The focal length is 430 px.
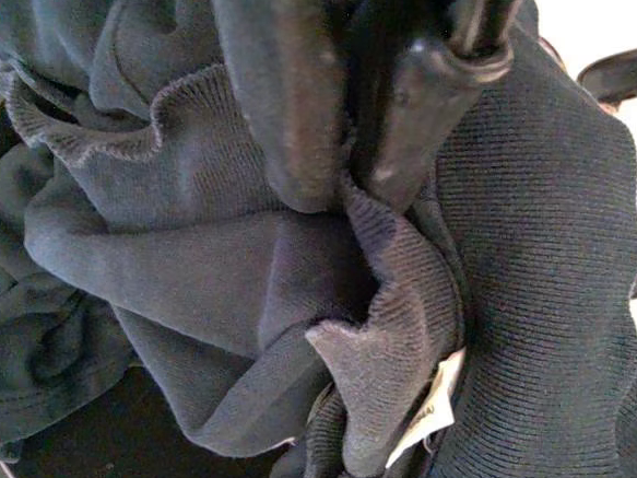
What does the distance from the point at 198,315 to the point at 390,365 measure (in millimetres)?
56

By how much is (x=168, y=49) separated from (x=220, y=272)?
55mm

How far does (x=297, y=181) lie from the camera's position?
8.3 cm

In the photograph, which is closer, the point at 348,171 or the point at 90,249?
the point at 348,171

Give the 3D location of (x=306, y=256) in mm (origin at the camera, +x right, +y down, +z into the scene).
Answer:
(-3, 4, 96)

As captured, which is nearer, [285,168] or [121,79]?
[285,168]

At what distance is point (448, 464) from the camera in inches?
3.66

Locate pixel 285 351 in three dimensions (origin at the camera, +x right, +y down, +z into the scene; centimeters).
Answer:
(-0.7, 2.5, 9.8)

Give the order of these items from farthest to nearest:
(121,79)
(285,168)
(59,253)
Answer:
(59,253) → (121,79) → (285,168)

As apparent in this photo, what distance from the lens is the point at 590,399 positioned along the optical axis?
9.1 centimetres

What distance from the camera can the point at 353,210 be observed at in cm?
8.2

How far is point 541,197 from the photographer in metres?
0.09

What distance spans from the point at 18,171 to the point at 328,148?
0.521ft

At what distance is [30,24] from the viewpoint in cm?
12.8

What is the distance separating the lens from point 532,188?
8.6cm

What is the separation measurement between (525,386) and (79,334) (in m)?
0.19

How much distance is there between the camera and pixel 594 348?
0.09m

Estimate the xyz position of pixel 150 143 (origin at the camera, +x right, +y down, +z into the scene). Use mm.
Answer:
(-41, -23, 107)

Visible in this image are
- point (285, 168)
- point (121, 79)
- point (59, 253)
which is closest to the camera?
point (285, 168)

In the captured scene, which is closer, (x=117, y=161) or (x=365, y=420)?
(x=365, y=420)

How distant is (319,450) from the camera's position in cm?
10.8

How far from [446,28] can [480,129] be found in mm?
37

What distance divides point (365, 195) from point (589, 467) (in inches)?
2.92
